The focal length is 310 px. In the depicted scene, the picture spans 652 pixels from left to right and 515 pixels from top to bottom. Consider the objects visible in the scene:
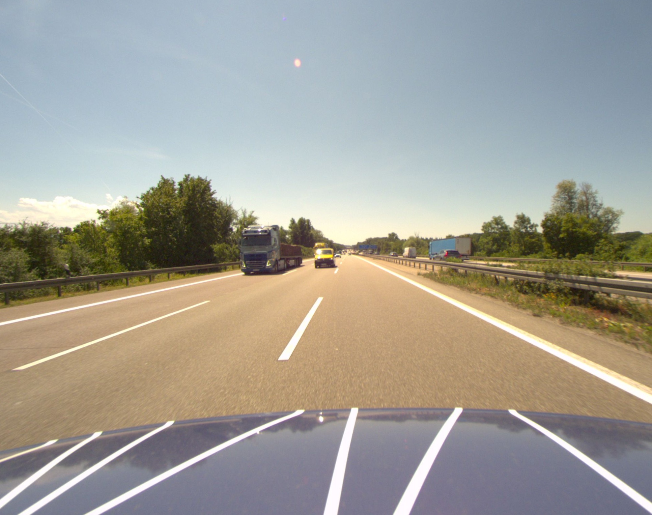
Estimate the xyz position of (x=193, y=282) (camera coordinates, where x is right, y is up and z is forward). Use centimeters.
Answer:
(-790, -153, 1956)

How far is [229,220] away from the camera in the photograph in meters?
53.9

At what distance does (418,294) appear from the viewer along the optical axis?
11.0m

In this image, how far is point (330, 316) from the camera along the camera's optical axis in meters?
7.76

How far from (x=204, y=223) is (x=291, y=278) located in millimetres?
18916

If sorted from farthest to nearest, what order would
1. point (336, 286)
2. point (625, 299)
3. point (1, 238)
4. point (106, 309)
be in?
1. point (1, 238)
2. point (336, 286)
3. point (106, 309)
4. point (625, 299)

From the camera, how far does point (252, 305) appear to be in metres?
10.1

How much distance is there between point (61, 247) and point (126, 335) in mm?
17605

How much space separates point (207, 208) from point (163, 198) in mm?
3920

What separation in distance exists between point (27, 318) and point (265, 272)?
1450cm

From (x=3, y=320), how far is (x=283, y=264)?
18223mm

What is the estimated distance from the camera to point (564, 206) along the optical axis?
4106 centimetres

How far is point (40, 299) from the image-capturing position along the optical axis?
49.8ft

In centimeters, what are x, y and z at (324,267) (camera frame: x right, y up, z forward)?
(-2, -104, 3133)

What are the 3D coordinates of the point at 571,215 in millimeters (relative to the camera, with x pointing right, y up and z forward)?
(31347, 5347, 36070)

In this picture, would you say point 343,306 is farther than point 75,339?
Yes

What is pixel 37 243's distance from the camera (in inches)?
698

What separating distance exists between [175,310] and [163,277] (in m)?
16.4

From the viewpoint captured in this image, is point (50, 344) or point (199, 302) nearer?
point (50, 344)

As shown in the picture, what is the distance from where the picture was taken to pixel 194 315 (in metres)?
9.00

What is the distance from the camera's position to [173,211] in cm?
2962

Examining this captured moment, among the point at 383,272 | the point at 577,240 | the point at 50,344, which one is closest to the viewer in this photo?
the point at 50,344

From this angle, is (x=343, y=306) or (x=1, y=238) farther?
(x=1, y=238)
